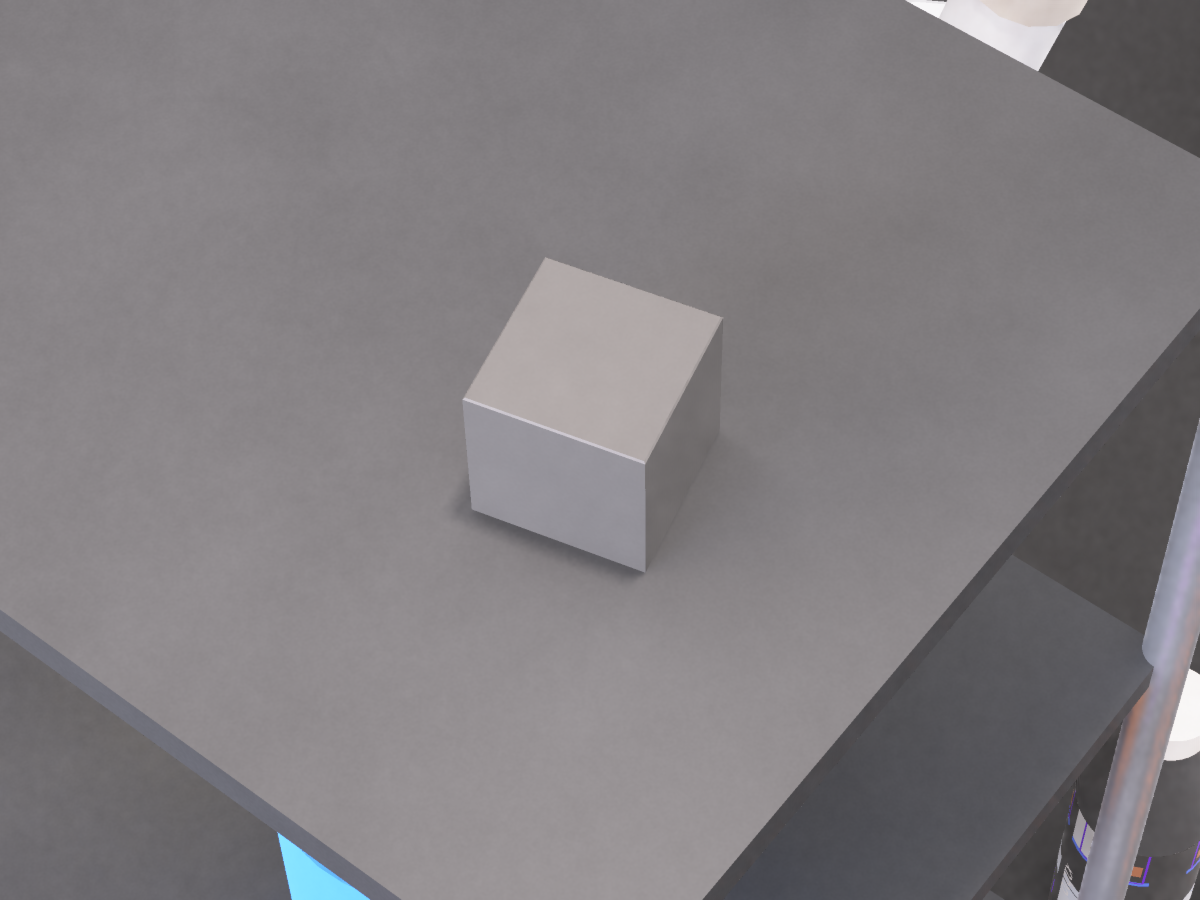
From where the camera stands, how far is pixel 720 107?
649 mm

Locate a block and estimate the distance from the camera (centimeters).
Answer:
[594, 413], 55.6 centimeters

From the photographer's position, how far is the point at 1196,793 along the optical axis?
3.376ft

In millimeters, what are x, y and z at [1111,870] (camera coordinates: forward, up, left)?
(864, -121, -147)

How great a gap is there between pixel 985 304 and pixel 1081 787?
468 mm

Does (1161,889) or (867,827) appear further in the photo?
(1161,889)

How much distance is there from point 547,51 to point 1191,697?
1.459 feet

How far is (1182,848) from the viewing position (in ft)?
3.435

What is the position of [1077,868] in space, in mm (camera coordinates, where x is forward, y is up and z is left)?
(1082, -151, -172)

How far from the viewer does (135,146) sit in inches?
25.40

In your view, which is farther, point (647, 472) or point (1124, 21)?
point (1124, 21)

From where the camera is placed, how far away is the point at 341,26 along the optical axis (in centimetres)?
66.5

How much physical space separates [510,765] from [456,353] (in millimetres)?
97

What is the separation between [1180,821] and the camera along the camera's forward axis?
1033 millimetres

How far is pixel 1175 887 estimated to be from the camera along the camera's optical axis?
1.073 meters

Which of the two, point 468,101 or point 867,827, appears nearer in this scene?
point 468,101

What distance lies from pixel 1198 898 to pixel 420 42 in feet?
1.995

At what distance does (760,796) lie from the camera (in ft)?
1.810
